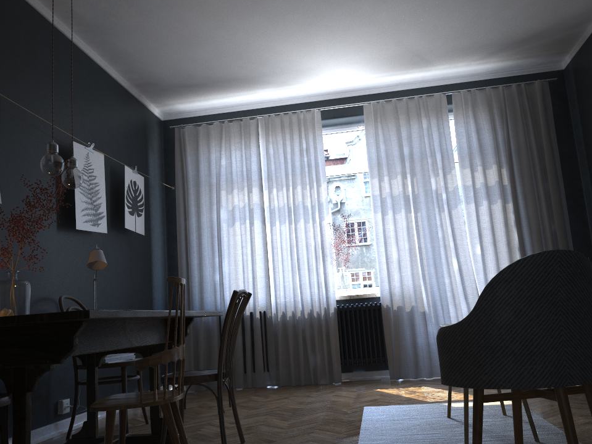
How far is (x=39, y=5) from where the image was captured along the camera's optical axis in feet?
12.9

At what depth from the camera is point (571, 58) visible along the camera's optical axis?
536 cm

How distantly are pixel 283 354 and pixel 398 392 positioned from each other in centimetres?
138

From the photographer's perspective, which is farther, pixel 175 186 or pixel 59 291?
pixel 175 186

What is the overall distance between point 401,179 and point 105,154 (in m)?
2.80

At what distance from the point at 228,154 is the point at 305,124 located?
0.87m

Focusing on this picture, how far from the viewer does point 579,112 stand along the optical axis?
5.29 meters

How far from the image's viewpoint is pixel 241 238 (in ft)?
18.5

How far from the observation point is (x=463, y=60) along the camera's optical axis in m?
5.33

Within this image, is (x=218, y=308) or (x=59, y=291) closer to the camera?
(x=59, y=291)

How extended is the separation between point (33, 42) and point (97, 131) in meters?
0.95

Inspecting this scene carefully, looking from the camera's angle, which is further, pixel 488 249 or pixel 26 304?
pixel 488 249

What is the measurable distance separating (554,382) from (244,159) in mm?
4393

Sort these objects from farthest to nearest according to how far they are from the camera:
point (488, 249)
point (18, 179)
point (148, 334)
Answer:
1. point (488, 249)
2. point (18, 179)
3. point (148, 334)

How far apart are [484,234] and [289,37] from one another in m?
2.57

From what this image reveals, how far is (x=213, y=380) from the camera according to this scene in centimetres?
274

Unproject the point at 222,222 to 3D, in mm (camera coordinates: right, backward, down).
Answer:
(-768, -5722, 3)

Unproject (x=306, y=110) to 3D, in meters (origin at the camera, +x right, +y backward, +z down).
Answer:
(0.11, -5.73, -1.16)

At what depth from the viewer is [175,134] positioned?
5896 mm

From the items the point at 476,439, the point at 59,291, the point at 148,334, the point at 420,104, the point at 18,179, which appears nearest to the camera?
the point at 476,439

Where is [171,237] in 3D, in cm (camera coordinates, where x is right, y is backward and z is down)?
(-134, -593, 16)

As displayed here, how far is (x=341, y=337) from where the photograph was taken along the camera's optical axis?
534cm

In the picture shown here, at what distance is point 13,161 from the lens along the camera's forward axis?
349 cm
